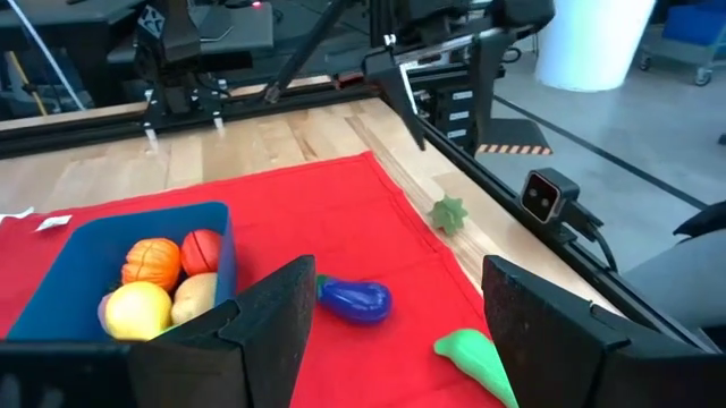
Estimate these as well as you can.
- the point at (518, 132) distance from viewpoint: 2.46 metres
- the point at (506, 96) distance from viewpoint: 3.00 metres
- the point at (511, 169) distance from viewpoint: 2.06 metres
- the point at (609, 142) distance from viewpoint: 2.31 metres
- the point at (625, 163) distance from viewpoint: 2.10 metres
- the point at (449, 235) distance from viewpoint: 0.38 metres
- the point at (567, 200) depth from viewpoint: 0.35 metres
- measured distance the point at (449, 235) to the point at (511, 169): 1.84 metres
